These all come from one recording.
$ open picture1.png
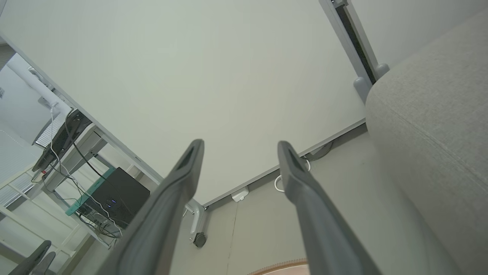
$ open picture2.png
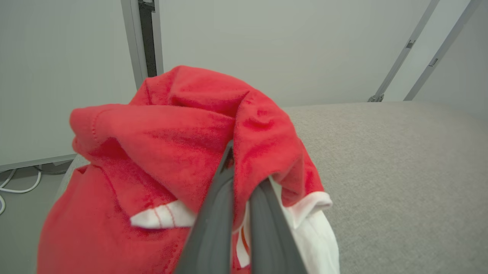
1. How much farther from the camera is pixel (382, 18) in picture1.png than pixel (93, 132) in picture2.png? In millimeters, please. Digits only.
466
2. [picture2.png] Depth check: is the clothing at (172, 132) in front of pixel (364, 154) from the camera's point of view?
yes
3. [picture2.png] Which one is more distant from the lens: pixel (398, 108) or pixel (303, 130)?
pixel (398, 108)
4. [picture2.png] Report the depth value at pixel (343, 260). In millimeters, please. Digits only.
154
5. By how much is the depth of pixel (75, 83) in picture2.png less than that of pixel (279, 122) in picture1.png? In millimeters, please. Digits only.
325
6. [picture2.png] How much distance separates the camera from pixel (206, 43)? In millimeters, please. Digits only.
513
